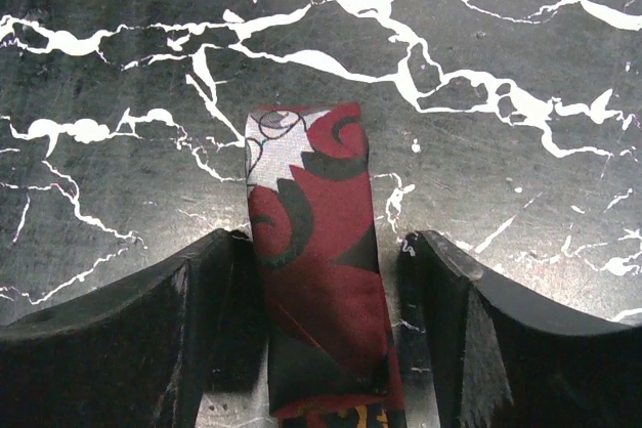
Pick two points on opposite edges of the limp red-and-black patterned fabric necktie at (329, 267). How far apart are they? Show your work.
Physical size ~ 3.0 cm
Opposite edges: (261, 275), (376, 263)
Apparent size = sqrt((376 - 261)**2 + (275 - 263)**2) = 116 px
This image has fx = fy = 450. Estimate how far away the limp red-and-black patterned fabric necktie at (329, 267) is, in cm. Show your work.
Depth = focal length * physical size / apparent size = 450 * 3.0 / 116 = 11.6 cm
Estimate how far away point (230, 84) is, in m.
0.161
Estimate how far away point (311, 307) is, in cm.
11.3
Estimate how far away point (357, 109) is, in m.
0.128
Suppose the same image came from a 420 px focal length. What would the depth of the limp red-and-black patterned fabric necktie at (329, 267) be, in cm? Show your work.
Depth = focal length * physical size / apparent size = 420 * 3.0 / 116 = 10.9 cm
